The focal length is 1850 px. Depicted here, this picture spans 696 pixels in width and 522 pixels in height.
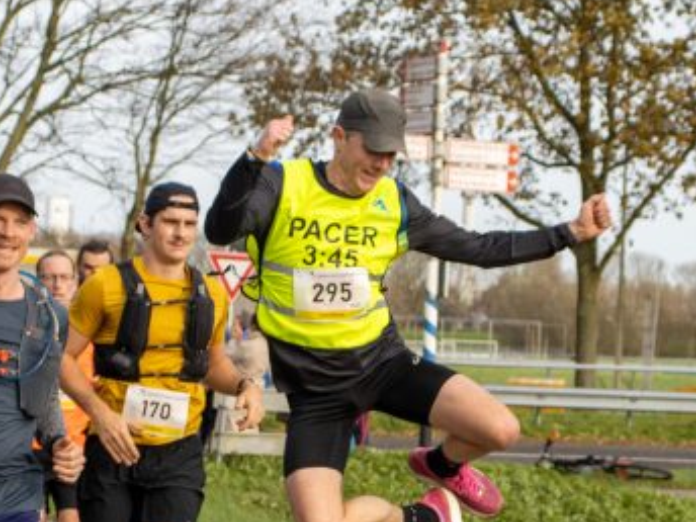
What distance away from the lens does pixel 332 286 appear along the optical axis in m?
6.49

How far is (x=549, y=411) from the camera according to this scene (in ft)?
101

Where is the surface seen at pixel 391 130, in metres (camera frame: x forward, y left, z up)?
(6.40, -0.15, 0.45)

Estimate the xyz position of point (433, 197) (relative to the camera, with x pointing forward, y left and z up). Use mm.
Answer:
(15445, -717, 529)

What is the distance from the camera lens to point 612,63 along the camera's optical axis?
29.0 m

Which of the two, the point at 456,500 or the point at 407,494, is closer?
the point at 456,500

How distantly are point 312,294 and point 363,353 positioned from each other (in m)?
0.31

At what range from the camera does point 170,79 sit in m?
31.6

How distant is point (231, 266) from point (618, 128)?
35.7 feet

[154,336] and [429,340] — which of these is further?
[429,340]

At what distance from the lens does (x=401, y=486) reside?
57.9ft

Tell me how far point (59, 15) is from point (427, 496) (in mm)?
24949

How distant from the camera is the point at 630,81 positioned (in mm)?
29045

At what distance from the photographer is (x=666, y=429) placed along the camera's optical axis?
29.3m

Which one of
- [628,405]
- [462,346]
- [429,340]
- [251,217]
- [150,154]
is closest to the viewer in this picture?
[251,217]

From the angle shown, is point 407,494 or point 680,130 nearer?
point 407,494

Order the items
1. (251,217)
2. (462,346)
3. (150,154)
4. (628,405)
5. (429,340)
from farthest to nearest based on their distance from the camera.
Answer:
(462,346) > (150,154) > (628,405) > (429,340) > (251,217)

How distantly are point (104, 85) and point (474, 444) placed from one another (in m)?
25.7

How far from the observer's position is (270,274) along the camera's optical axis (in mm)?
6532

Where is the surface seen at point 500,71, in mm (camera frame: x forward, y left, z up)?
(29324, -2408, 2974)

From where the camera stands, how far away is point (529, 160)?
30.1 meters

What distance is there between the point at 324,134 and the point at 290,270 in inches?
928

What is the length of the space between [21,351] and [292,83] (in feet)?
81.5
